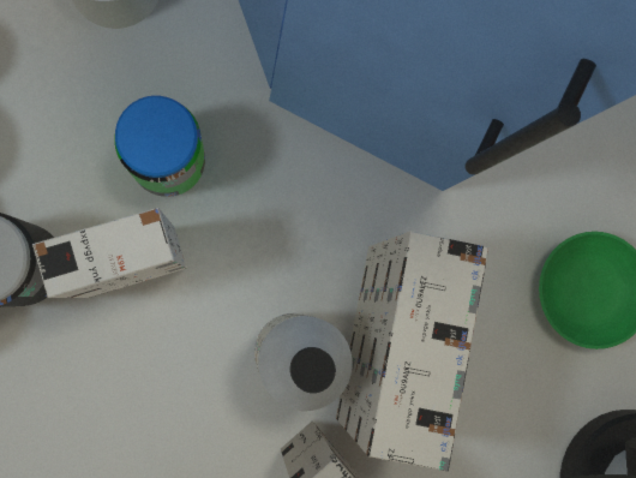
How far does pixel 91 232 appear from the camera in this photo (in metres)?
0.611

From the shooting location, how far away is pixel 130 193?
792 millimetres

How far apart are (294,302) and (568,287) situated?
252 millimetres

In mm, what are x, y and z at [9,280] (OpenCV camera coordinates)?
(-223, 30, 643)

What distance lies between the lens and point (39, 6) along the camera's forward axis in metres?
0.795

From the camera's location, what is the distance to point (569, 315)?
0.818m

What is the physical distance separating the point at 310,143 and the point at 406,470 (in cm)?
30.6

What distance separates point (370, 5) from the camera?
478 mm

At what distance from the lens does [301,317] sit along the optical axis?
657 mm

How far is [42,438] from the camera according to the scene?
0.772m

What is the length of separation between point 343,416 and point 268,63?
0.305 metres

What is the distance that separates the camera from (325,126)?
79.5 centimetres

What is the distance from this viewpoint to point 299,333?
2.092ft

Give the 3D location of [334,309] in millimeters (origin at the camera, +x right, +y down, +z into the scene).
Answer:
(15, 63, 803)

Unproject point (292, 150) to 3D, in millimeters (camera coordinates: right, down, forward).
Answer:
(-23, -80, 808)

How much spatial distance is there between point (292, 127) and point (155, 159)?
0.176m

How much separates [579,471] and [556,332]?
12.4cm
